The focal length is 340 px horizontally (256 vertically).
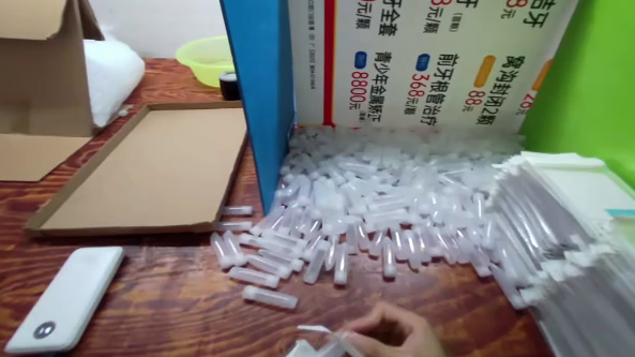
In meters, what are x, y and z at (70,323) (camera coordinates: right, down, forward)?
(-0.294, 0.216, 0.497)

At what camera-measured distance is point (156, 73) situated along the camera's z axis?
1050 mm

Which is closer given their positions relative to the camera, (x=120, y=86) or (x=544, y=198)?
(x=544, y=198)

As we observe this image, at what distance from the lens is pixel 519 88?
25.84 inches

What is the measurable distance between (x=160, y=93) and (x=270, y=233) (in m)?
0.690

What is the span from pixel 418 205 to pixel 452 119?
301 millimetres

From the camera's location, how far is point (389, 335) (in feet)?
1.416

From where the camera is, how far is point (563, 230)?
0.452 m

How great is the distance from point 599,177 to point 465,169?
217 millimetres

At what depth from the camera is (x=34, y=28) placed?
0.600 m

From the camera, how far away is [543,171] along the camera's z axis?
1.586 feet

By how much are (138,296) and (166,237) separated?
105 mm

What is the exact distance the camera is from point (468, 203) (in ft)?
2.041

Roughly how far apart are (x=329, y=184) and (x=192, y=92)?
62.5 cm

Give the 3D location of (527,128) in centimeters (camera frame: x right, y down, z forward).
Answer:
(45.9, -14.1, 70.7)

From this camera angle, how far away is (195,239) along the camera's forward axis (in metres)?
0.607

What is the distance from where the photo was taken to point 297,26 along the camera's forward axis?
1.821ft

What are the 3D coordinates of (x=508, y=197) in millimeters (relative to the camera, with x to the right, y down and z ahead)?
(310, 38, 570)

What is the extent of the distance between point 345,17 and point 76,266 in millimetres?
656
